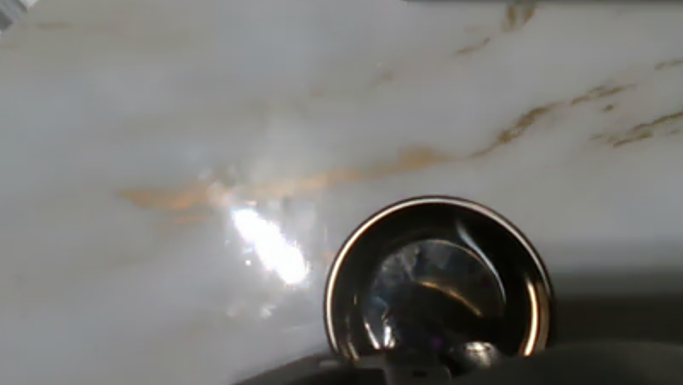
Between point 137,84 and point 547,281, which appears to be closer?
point 547,281

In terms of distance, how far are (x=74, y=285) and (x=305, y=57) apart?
96 mm

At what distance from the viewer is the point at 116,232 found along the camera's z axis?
0.22m

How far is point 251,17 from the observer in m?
0.23

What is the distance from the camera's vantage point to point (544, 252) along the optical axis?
22.3 centimetres

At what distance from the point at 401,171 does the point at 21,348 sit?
0.12 meters

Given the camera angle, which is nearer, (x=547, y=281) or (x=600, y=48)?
(x=547, y=281)

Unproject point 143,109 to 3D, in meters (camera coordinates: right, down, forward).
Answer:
(-0.060, -0.025, 0.228)

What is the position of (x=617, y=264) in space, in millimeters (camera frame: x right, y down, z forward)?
(77, 20, 223)

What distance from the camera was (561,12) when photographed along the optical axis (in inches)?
9.10

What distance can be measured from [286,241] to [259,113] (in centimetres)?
3.9

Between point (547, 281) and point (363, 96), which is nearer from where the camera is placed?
point (547, 281)

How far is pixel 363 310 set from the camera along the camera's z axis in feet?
0.70

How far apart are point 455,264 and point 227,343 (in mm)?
68

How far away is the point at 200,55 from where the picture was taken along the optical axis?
0.23 meters

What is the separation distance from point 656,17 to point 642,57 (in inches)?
0.49

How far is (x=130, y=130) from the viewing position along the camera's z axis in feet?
0.74

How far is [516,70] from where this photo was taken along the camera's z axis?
0.752 feet

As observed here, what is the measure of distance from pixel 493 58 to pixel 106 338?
13.9 centimetres

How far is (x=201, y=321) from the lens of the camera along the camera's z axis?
221 mm

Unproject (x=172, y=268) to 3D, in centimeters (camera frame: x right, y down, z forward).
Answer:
(-4.9, 2.2, 22.3)
